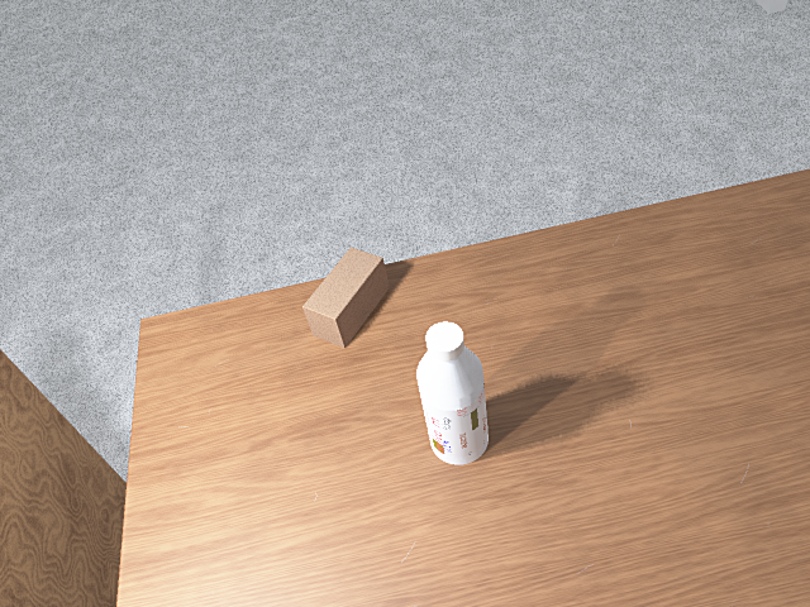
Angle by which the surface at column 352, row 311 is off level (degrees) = 90
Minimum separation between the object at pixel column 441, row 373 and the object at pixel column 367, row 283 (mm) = 141
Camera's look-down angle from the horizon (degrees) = 49
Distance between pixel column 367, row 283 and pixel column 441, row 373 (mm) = 227
